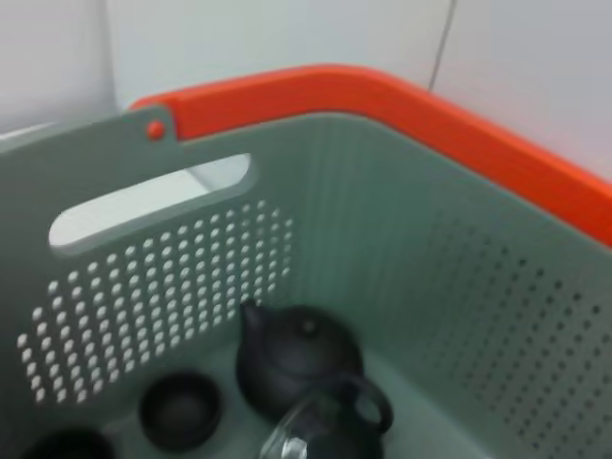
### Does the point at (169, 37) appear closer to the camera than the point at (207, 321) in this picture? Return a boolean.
false

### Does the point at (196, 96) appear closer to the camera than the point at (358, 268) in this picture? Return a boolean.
true

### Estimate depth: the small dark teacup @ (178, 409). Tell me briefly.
I'd say 355mm.

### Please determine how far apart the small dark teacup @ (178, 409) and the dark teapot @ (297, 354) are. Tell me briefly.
About 80mm.

